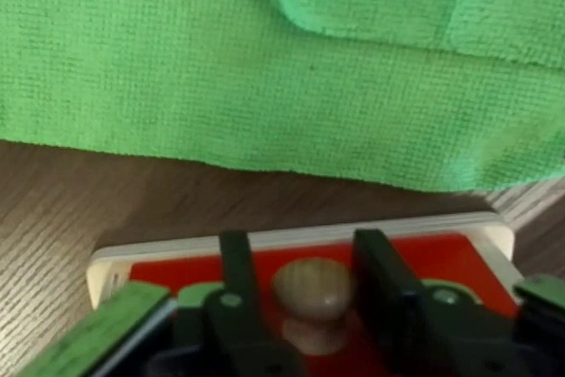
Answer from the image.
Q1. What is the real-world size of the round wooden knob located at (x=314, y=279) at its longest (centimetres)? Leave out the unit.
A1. 2.6

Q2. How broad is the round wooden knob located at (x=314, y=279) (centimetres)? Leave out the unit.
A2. 1.8

